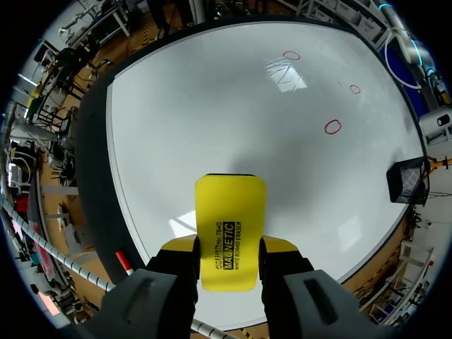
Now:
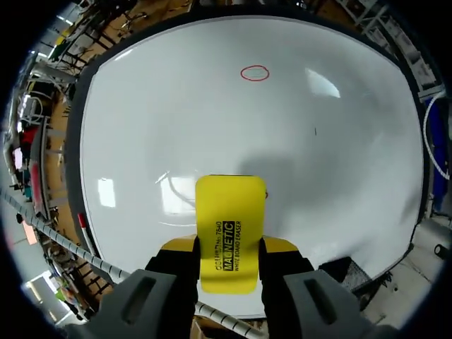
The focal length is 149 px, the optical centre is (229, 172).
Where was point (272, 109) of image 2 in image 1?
[314, 74]
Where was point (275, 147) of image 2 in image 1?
[328, 94]
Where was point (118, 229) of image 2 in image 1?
hidden
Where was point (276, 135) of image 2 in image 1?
[325, 87]
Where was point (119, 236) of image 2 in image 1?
hidden
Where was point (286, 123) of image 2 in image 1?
[325, 80]
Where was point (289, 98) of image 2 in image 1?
[317, 67]
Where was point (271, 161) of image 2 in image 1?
[331, 102]
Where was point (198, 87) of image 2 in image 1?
[261, 64]
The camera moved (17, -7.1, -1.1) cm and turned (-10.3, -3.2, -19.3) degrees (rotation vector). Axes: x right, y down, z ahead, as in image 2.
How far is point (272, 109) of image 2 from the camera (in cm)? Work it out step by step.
Match in image 1: (314, 74)
Lens distortion: too large to triangulate
Estimated depth ≈ 16.6 cm
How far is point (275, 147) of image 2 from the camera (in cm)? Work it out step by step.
Match in image 1: (328, 94)
Lens distortion: too large to triangulate
Estimated depth ≈ 16.9 cm
